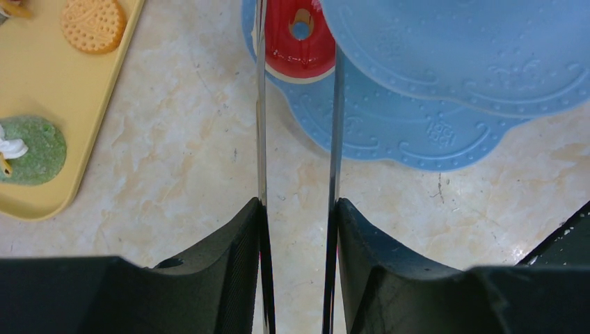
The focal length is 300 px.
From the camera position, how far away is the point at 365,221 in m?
0.11

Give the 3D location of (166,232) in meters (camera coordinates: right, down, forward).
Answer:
(-0.112, 0.055, 0.251)

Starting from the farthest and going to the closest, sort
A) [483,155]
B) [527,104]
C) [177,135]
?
[177,135], [483,155], [527,104]

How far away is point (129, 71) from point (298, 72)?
16.2 centimetres

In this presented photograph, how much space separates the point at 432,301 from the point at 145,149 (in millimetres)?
252

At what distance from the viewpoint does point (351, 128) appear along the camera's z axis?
237 millimetres

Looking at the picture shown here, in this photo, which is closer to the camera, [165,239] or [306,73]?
[306,73]

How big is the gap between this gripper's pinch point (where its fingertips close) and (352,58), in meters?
0.07

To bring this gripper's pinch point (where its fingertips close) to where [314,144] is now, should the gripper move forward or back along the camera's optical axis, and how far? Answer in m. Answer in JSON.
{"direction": "forward", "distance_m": 0.099}

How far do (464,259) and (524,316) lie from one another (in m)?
0.26

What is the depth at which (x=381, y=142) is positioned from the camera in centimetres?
23.6

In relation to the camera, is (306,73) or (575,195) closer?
(306,73)

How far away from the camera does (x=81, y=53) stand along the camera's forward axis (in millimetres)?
240

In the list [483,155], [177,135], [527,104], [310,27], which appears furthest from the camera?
[177,135]

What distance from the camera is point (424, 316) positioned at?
0.05m

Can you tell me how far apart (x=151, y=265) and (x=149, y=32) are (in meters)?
0.19

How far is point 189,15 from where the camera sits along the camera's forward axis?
0.24 metres

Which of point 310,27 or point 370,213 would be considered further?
point 370,213

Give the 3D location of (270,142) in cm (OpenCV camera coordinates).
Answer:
(-2.4, -2.0, 24.7)

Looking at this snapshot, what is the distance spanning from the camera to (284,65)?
6.43 inches

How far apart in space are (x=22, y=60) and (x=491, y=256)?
419 mm

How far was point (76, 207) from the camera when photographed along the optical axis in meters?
0.25

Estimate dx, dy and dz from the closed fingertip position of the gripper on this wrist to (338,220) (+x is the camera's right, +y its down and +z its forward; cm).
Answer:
(1.6, 0.3, -2.1)

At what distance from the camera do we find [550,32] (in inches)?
5.44

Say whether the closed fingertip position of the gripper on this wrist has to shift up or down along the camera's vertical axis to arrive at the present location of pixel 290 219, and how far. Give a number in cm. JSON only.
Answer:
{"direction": "down", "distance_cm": 2.4}

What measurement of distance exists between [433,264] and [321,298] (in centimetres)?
20.0

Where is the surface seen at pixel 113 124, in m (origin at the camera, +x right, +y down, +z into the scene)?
(-0.154, -0.035, 0.246)
